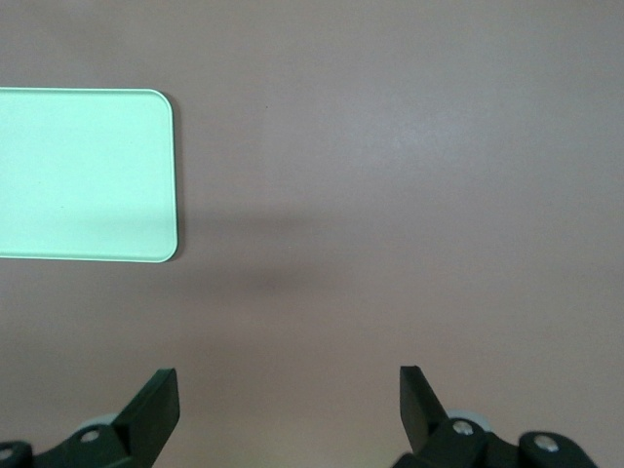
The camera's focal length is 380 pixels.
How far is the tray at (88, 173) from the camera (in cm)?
60.0
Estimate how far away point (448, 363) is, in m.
0.617
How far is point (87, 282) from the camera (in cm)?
62.7
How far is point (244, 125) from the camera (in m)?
0.572
